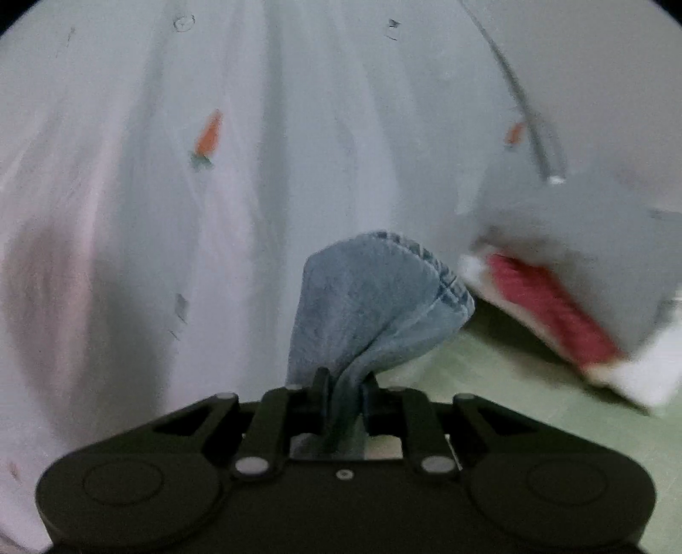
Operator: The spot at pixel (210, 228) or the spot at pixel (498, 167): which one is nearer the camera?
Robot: It looks like the spot at pixel (210, 228) is nearer.
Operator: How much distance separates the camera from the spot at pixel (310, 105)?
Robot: Around 11.9 inches.
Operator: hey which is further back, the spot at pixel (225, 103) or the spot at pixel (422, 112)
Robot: I think the spot at pixel (422, 112).
